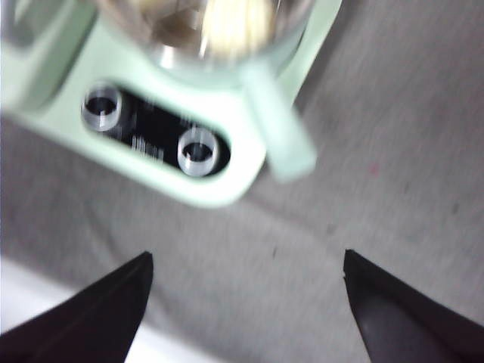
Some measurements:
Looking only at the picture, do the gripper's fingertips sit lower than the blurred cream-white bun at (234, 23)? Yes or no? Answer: Yes.
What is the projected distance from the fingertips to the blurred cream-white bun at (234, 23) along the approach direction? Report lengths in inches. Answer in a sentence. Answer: Looking down the gripper's axis, the fingertips are behind the blurred cream-white bun at (234, 23) by 5.6 inches.
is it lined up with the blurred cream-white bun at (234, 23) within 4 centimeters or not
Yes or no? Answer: No
